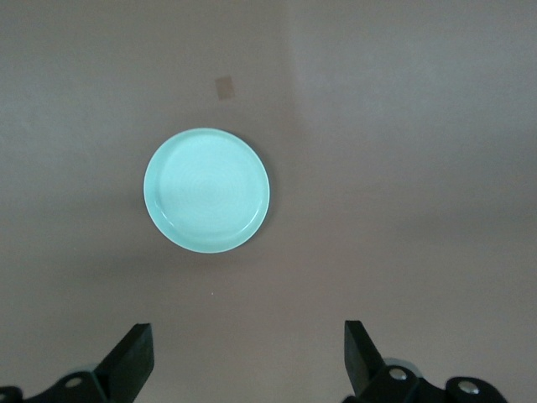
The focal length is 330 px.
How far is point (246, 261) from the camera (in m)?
0.517
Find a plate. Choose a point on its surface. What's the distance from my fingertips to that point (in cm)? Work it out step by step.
Where the fingertips would meet: at (250, 328), depth ≈ 16.4 cm
Plate: at (205, 180), depth ≈ 48.7 cm
Ahead = object depth − fingertip depth = 48.7 − 16.4 = 32.3 cm
Right of the fingertips ≈ -8.7 cm
Down from the fingertips ≈ -9.8 cm
Straight-line distance = √(ahead² + right² + down²) = √(32.3² + (-8.7)² + (-9.8)²) = 34.9 cm
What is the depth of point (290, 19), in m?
0.440
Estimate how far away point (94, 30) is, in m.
0.444
